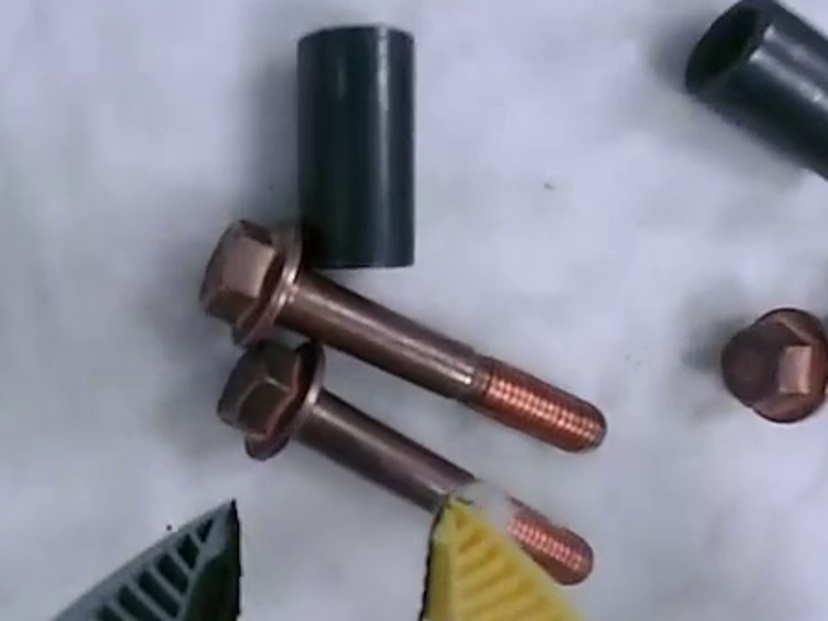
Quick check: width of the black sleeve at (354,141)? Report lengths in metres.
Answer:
I'd estimate 0.018 metres.
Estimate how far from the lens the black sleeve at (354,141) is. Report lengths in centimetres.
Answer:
12.7 centimetres, roughly.
